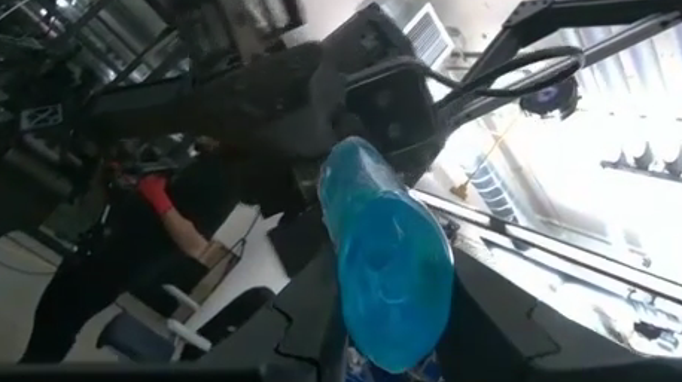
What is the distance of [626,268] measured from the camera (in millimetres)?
2564

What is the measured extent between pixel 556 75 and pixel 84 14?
15.235 ft

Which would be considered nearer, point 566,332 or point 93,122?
point 566,332

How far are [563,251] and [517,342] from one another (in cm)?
298.8

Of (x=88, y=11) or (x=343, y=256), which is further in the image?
(x=88, y=11)

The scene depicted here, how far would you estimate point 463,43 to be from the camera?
10.505ft

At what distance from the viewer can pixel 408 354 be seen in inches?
3.44

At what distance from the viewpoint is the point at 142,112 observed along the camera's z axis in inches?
15.87

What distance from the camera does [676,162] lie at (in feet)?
6.847

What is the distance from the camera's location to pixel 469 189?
139.41 inches

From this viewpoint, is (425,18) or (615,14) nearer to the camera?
(615,14)

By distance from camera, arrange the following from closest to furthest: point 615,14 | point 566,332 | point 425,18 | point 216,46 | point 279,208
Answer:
point 566,332
point 216,46
point 279,208
point 615,14
point 425,18

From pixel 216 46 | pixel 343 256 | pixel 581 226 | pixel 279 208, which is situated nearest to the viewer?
pixel 343 256

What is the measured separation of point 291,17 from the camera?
226 millimetres

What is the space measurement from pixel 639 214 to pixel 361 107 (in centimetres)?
291.1

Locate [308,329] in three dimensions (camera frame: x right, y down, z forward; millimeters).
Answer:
(-4, 19, 67)

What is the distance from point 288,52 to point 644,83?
83.18 inches

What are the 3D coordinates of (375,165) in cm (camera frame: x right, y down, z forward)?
(0.8, -0.6, 11.4)

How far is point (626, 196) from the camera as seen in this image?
2.629 metres

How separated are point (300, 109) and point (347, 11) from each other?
3.942m

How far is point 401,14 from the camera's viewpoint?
303.3 centimetres

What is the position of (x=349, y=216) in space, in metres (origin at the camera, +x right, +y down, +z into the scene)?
(0.002, 0.005, 0.089)

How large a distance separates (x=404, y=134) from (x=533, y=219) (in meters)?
3.928
